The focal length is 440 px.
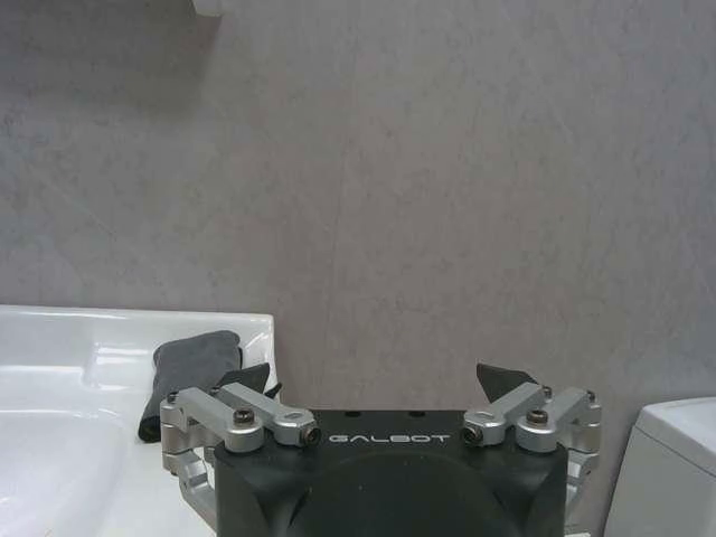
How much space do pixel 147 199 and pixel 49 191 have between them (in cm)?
10.7

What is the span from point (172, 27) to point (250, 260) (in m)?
0.289

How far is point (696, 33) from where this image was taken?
657 mm

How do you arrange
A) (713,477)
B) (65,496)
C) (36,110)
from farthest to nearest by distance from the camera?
(713,477) → (36,110) → (65,496)

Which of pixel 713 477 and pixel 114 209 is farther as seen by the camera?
pixel 713 477

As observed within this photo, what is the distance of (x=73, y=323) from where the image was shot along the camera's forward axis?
0.528 meters

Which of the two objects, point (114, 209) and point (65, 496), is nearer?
point (65, 496)

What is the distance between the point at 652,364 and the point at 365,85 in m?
0.707

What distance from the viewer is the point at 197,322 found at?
0.561m

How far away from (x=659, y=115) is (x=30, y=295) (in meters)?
0.929

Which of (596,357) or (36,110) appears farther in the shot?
(596,357)

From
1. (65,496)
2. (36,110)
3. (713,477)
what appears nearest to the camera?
(65,496)

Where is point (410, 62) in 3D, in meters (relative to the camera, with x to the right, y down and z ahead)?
(0.076, -0.275, 0.570)

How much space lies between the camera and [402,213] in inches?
24.38

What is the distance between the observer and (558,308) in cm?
71.4

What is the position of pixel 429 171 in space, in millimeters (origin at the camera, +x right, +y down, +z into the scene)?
(108, -140, 612)

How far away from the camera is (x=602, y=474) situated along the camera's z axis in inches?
32.46

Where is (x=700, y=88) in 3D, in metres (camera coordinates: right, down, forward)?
(0.549, -0.287, 0.680)

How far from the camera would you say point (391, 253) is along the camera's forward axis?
2.069 feet

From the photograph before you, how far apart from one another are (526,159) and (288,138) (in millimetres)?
348

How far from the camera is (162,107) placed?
0.518m

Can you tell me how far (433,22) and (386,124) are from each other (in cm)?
14.2

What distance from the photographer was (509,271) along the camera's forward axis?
678mm
